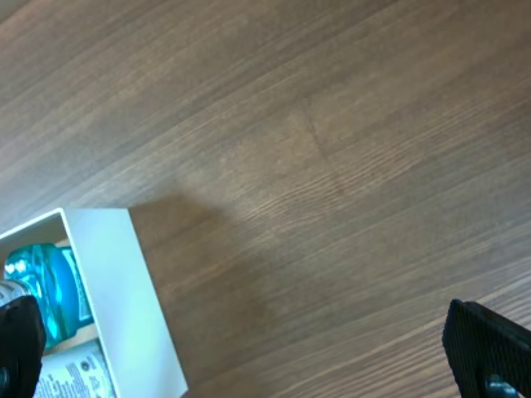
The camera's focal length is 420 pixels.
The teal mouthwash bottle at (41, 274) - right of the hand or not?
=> Nope
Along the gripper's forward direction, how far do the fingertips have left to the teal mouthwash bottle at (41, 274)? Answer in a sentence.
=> Counting only the direction the gripper points, the teal mouthwash bottle at (41, 274) is ahead of the jaw tips by 6.6 inches.
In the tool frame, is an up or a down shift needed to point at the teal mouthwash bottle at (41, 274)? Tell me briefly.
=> It's down in the gripper's frame.
